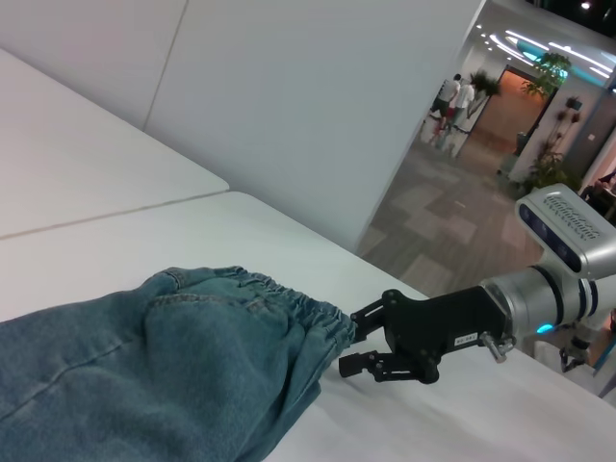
### Tell me which of the spot at pixel (423,101) and the spot at pixel (407,260) is more distant from the lens. Reply in plain English.
The spot at pixel (407,260) is further away.

### Report the depth value at the spot at pixel (303,139). Reply in plain English.
That's 831 millimetres.

### Quick one: the spot at pixel (240,192) nearer the lens than the spot at pixel (549,65)? Answer yes or no.
yes

### From the camera, how far is the spot at pixel (100,73)? Reply in plain English.
Close to 909 millimetres.

### How far does the spot at pixel (303,139) sit from the spot at pixel (351,127)? Reply in plain English.
72 millimetres

### Could you estimate how far the spot at pixel (351,127) is from the camera? Reply in plain English.
Close to 803 millimetres.

### What distance separates the spot at pixel (100,73) from the spot at pixel (240,192)? Reply in plain English.
Around 296 millimetres.

